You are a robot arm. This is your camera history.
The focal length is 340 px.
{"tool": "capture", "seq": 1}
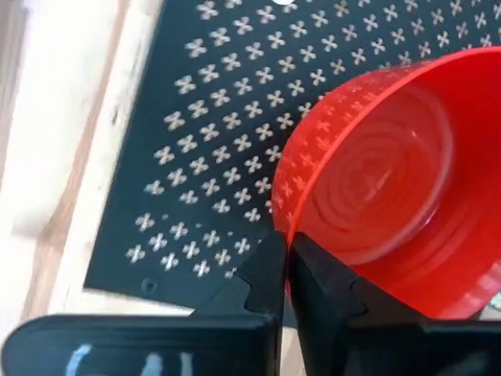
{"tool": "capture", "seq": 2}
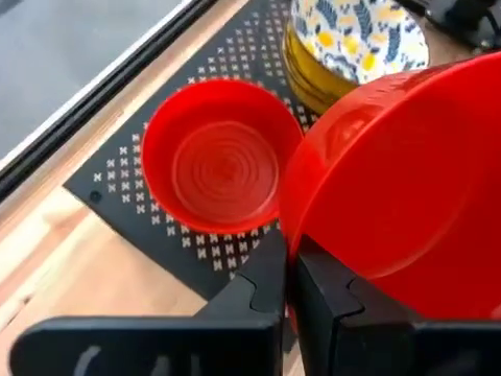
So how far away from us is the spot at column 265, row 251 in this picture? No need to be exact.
About 9 centimetres.
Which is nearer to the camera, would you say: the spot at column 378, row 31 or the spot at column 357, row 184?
The spot at column 357, row 184.
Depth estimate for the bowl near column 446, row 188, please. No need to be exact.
About 15 centimetres.
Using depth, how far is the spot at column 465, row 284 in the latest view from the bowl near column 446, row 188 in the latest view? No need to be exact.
About 4 centimetres.
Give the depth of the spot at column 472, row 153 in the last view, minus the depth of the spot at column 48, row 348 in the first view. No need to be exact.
10 centimetres.
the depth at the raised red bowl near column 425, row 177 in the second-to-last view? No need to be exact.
About 15 centimetres.
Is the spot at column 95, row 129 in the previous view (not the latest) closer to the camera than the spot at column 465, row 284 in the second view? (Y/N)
N.
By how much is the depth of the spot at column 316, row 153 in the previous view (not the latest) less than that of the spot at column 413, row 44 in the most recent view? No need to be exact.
19 centimetres.
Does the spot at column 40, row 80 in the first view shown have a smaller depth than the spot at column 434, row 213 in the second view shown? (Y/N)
N.
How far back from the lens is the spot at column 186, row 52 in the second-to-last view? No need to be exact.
About 14 centimetres.
